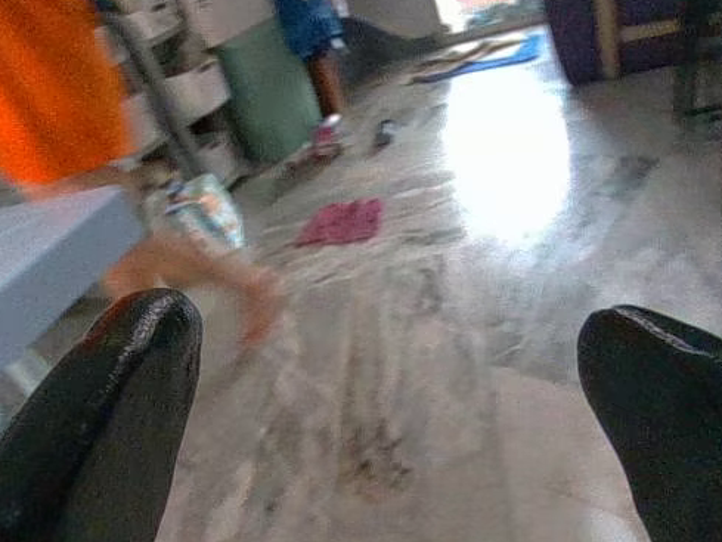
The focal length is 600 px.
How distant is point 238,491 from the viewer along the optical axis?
43.04 inches

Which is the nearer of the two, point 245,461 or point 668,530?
point 668,530

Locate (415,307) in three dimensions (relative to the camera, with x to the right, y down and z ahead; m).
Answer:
(0.124, 0.085, 1.371)

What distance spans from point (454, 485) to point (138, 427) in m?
0.964

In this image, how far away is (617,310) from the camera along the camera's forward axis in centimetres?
9.4

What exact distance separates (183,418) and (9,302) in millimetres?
372

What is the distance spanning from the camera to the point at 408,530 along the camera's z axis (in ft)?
3.021

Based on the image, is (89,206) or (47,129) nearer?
(89,206)

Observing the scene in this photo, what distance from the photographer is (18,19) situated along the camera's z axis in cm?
89.5

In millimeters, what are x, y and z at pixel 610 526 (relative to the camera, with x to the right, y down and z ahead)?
(353, 362, 840)

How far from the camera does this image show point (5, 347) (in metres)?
0.394

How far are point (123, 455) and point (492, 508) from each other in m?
0.936

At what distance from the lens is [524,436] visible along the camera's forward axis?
3.271 ft

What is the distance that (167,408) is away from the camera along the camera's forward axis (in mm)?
84

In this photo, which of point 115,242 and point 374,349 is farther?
point 374,349

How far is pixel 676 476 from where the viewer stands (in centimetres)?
7.5

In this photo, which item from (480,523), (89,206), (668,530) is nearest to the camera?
(668,530)

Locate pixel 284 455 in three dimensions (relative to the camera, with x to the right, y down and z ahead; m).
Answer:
(-0.146, 0.350, 1.130)

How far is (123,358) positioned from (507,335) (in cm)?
118.5

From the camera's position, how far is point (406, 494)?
976mm

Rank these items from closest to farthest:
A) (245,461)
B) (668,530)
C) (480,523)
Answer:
(668,530) → (480,523) → (245,461)

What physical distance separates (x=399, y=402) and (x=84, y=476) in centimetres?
111.8

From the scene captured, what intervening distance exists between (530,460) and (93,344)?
97.8cm
